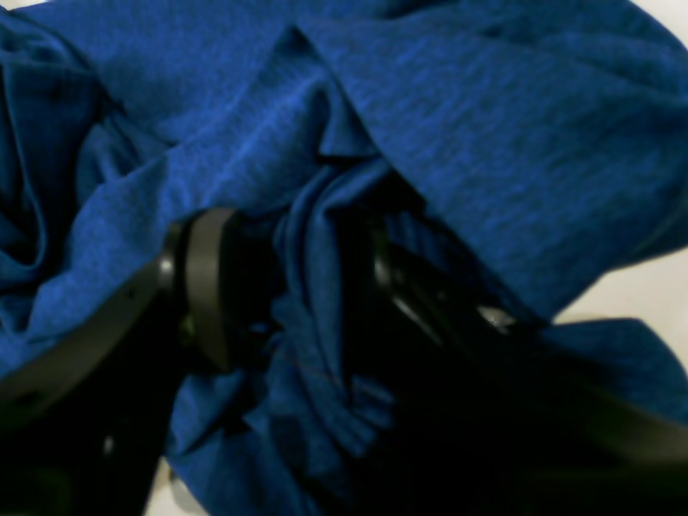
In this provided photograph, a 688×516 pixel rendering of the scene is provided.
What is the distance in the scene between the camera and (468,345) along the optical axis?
0.223 ft

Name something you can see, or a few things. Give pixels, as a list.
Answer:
- T-shirt (496, 142)

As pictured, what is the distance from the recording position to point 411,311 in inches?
3.04

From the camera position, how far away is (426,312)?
7.6cm

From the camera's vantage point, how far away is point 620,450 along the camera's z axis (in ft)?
0.15

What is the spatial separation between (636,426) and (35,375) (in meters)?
0.08

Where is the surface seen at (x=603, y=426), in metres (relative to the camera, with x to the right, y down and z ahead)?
(0.032, 0.021, 0.051)

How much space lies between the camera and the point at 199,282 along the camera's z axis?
7.9 cm

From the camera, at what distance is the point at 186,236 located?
83mm

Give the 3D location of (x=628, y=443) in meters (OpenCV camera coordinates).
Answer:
(0.033, 0.021, 0.048)

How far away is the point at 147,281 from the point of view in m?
0.08

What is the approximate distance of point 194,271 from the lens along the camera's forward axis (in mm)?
80
